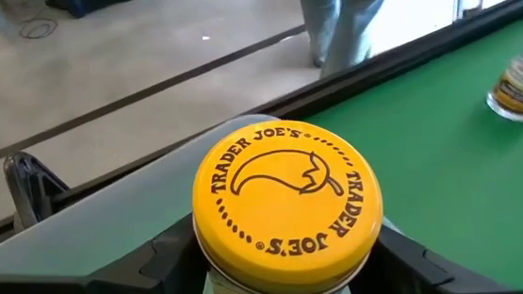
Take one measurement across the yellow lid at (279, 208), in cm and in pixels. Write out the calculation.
Actual size ≈ 4.6 cm
Edges: (193, 208), (382, 208)
Size in the image = 382 - 193 = 189 px
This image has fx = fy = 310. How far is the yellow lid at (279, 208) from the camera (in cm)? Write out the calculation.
Depth = focal length * actual size / size in the image = 310 * 4.6 / 189 = 7.5 cm
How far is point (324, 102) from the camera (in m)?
0.262
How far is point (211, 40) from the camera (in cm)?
177.3
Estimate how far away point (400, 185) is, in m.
0.219
